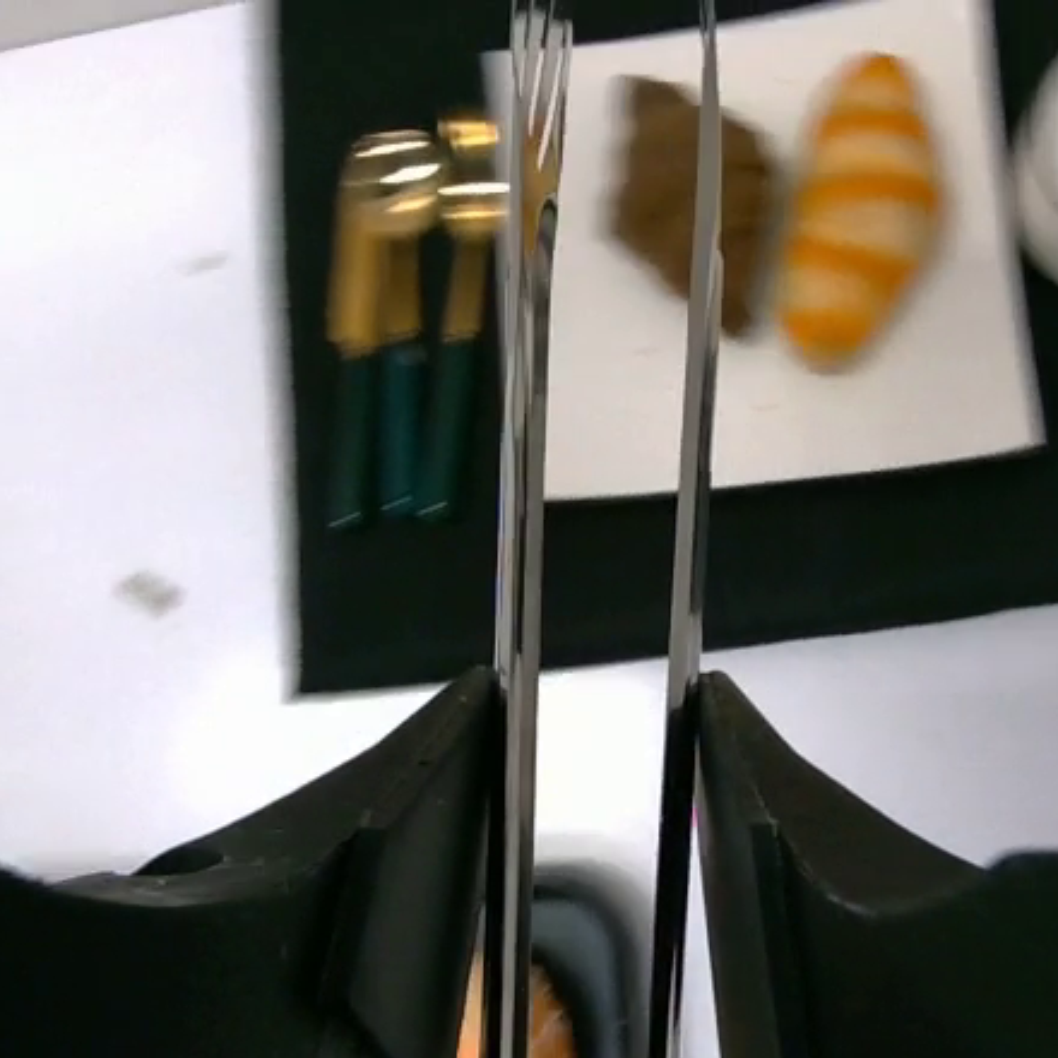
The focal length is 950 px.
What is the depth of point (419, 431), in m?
0.423
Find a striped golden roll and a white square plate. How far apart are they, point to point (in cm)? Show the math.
Striped golden roll: pixel (869, 193), depth ≈ 36.6 cm
White square plate: pixel (943, 390), depth ≈ 37.5 cm
Difference across the image ≈ 8.2 cm
Depth difference = 37.5 - 36.6 = 0.9 cm
Total distance = √(difference across the image² + depth difference²) = √(8.2² + 0.9²) = 8.2 cm
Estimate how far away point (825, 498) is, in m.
0.384
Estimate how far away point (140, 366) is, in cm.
47.0
